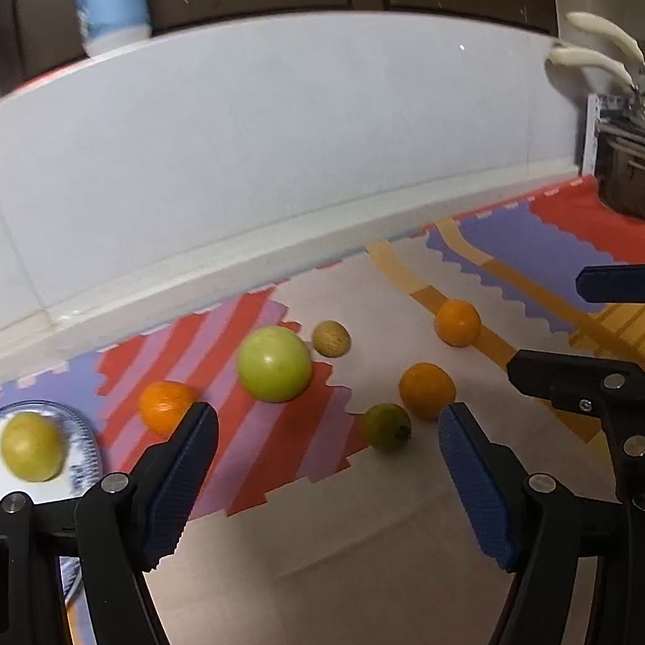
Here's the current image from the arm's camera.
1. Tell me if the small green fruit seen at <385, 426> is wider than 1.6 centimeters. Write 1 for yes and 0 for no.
1
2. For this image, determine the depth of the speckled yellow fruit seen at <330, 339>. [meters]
Roughly 0.27 meters.
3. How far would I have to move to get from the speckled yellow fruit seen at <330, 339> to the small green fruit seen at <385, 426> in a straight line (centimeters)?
Roughly 9 centimeters.
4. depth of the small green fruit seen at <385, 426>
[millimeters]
Roughly 196 millimeters.
